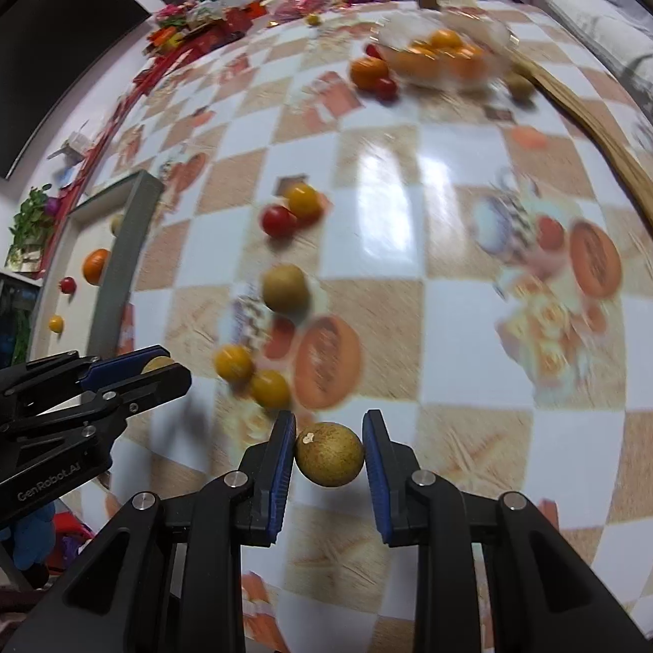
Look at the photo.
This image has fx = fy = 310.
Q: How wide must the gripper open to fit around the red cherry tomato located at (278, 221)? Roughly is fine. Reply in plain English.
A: It measures about 2 centimetres.
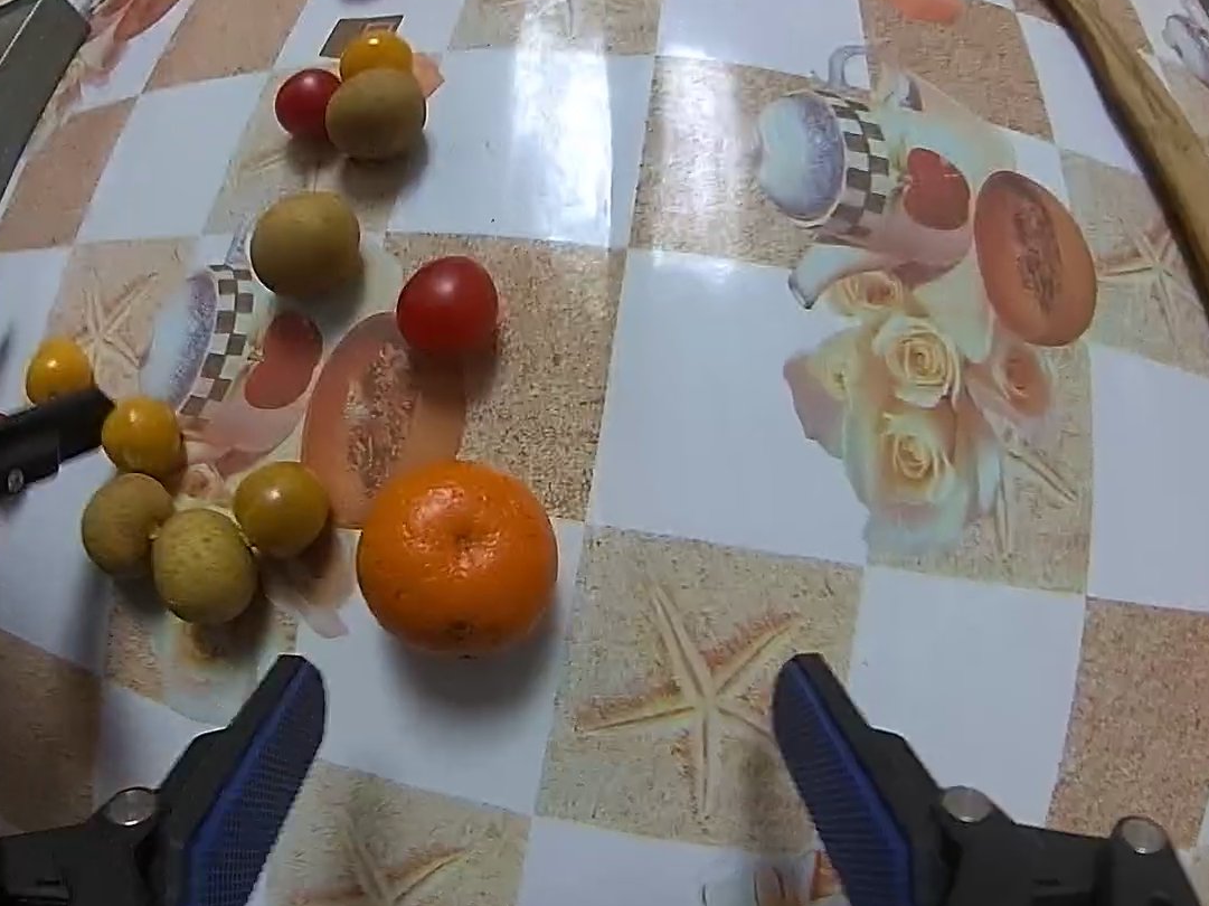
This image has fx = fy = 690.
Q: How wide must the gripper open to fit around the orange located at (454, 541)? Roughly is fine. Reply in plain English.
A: It measures about 4 centimetres.
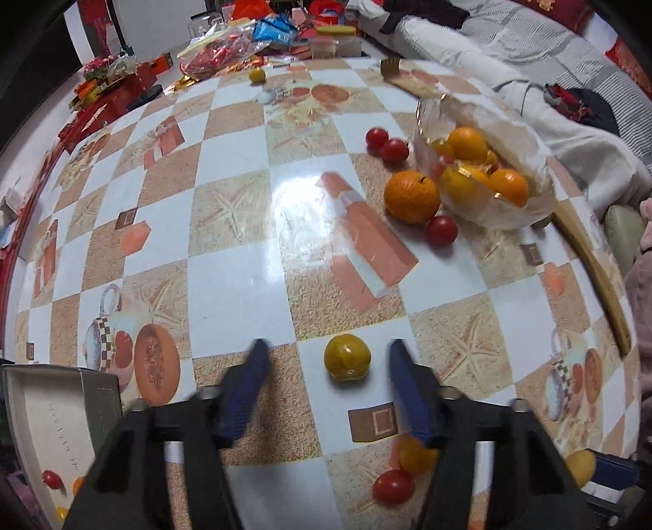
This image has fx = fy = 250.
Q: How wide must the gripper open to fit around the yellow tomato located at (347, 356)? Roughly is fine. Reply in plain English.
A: It measures about 2 centimetres.
